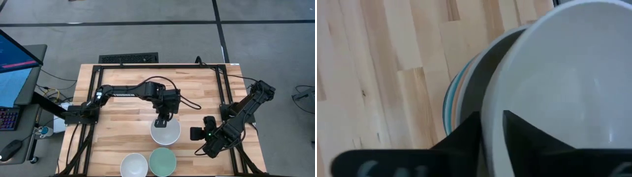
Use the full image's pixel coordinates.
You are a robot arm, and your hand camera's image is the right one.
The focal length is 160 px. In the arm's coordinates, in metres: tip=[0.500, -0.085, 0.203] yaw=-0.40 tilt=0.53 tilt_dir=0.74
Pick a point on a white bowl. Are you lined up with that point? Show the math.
White bowl: pixel (563, 74)
Spot straight below the gripper: (456, 113)
Error right in the picture ~ 0.074 m
Error up in the picture ~ 0.038 m
Picture right, in the arm's axes = (cos(yaw), sin(yaw)) = (cos(-0.40), sin(-0.40)) = (0.921, -0.389)
Picture up, in the arm's axes = (-sin(yaw), cos(yaw)) = (0.389, 0.921)
Move = error right * picture right + error up * picture up = 0.074 * (0.921, -0.389) + 0.038 * (0.389, 0.921) = (0.083, 0.006) m
New position = tip + move = (0.500, -0.085) + (0.083, 0.006) = (0.583, -0.079) m
Length of the move = sqrt(0.083**2 + 0.006**2) = 0.083 m
Lined up (within 0.02 m)? 0.083 >= 0.02, so no
